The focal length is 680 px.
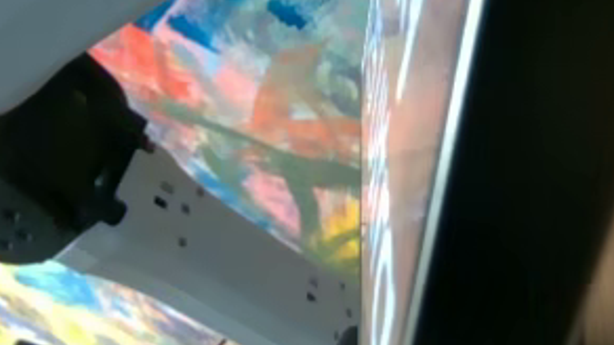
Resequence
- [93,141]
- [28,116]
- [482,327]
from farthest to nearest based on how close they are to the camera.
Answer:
[93,141], [28,116], [482,327]

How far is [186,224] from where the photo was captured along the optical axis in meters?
0.364

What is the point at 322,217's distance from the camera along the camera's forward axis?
1.316 m

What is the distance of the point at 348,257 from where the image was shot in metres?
1.399

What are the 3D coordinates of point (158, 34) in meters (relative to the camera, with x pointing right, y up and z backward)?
(-0.218, 0.207, -1.036)

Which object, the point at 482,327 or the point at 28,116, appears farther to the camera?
the point at 28,116

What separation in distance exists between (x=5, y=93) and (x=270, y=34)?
727 mm

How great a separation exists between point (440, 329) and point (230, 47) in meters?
1.002

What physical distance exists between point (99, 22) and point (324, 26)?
0.724 meters

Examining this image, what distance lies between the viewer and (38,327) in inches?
72.77

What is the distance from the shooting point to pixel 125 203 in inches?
13.54

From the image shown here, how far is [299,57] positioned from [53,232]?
722mm

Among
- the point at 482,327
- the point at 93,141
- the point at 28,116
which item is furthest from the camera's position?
the point at 93,141

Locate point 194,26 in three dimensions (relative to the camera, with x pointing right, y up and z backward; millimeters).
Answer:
(-161, 215, -1009)

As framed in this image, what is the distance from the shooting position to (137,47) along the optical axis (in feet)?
3.495

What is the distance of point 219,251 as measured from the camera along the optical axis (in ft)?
1.229

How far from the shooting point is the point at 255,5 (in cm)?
95.0

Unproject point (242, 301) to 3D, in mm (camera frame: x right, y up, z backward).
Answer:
(-33, -69, -382)

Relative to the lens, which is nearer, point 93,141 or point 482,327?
point 482,327

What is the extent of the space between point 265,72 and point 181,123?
205 millimetres

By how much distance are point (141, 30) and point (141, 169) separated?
0.734 meters

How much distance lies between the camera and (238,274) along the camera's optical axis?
1.246 ft
